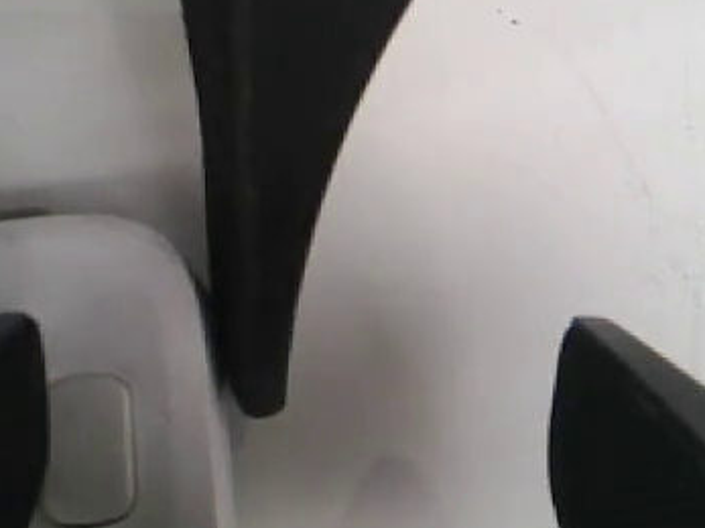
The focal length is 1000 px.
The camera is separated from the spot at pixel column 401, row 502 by 156 millimetres.
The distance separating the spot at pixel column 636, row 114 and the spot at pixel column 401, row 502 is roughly 76 millimetres.
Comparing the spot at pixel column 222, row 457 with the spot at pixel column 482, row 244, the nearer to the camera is the spot at pixel column 222, row 457.
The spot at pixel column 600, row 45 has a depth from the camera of 177 millimetres.
